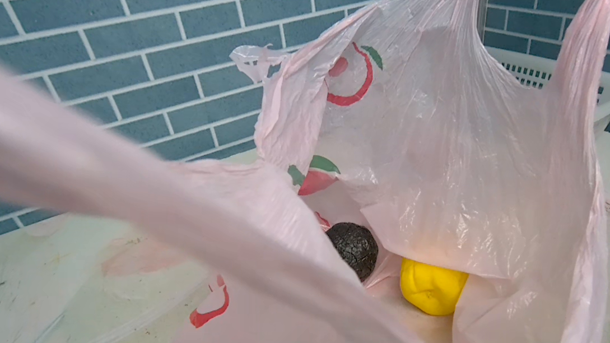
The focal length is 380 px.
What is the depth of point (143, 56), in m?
0.56
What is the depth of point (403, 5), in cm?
23.6
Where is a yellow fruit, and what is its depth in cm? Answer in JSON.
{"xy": [432, 287], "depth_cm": 31.9}
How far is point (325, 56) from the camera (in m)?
0.23
